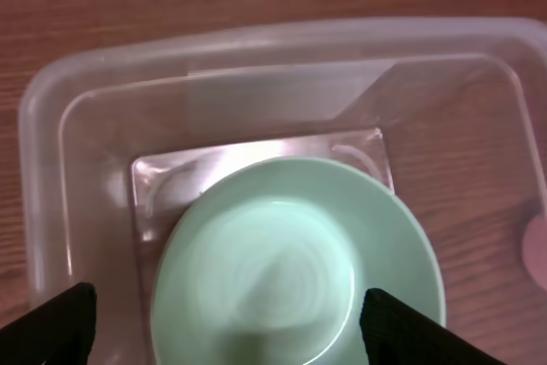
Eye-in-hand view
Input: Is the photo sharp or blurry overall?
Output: Blurry
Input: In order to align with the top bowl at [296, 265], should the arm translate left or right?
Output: Right, no doubt.
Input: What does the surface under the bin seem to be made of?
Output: It seems to be made of dark reddish-brown wood.
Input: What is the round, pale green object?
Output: It is a bowl or a similar round dish.
